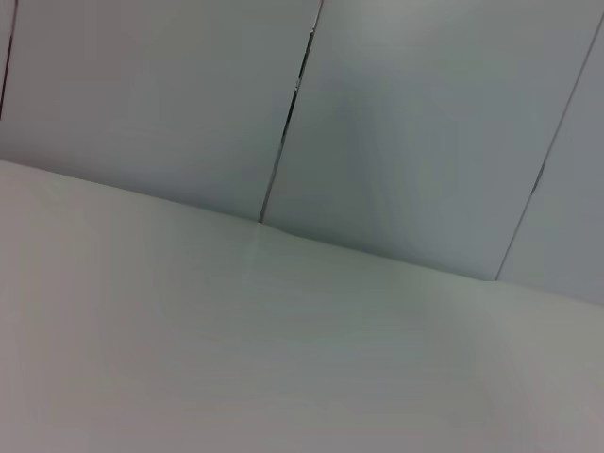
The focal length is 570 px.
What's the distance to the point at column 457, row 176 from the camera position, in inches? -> 31.7 in
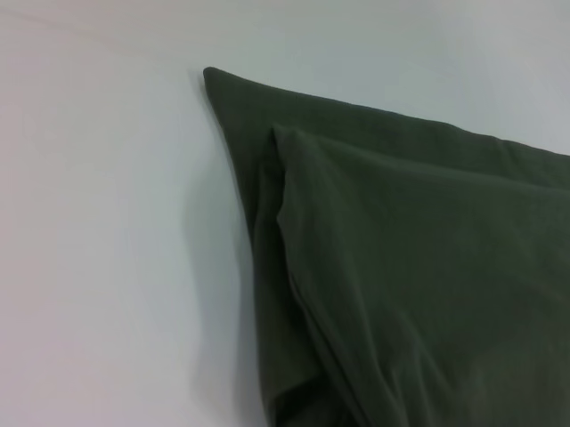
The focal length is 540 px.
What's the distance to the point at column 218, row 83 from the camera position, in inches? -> 12.2 in
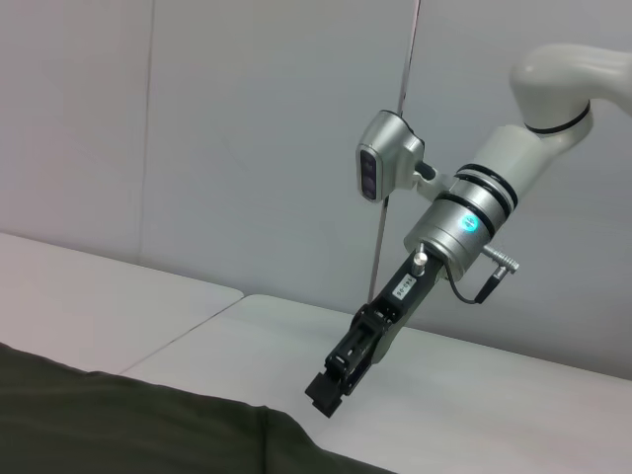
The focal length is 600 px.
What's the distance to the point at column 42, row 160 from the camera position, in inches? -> 36.9 in
